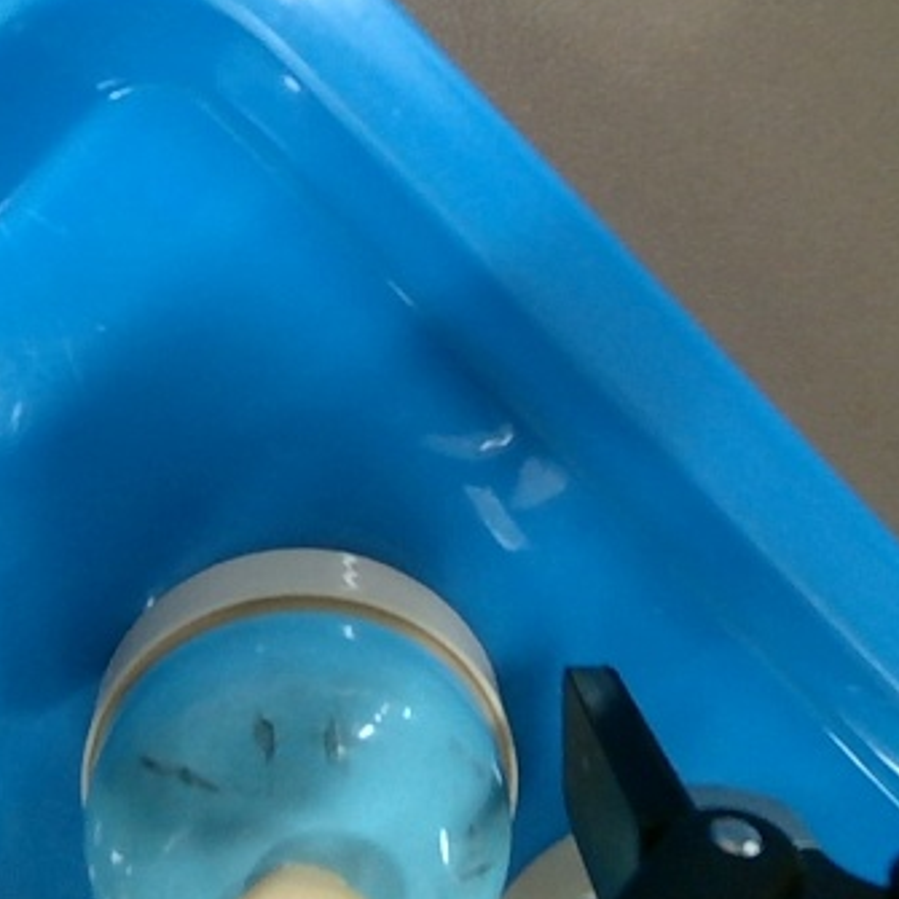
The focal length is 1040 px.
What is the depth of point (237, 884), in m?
0.12
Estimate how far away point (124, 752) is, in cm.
13.3
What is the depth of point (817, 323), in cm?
15.6
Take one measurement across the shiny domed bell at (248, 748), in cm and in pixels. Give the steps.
Physical span ≈ 5.9 cm
Edge pixels: (84, 748), (513, 748)
Apparent span = 513 - 84 = 429 px
